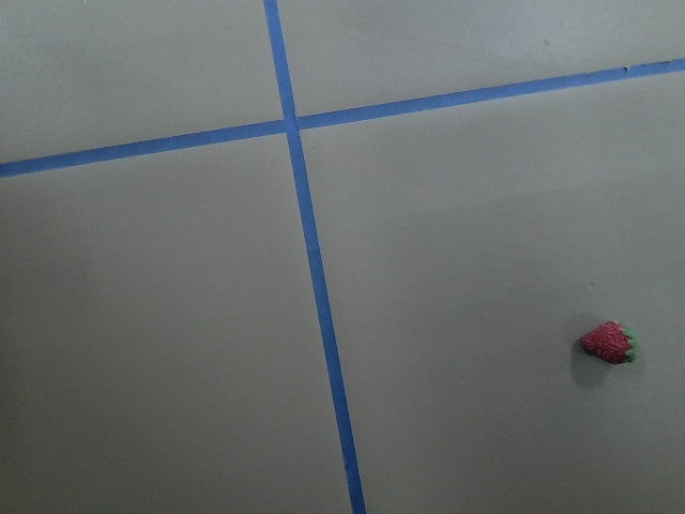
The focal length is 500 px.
Measured from the camera, pixel (302, 368) is 36.8cm away.
From the lens, pixel (72, 207) is about 36.1cm away.
Looking through the camera, pixel (521, 474) is about 37.5cm away.
Looking through the camera, pixel (661, 393) is about 38.4cm away.
The range from the camera to pixel (137, 201) is 36.4cm.
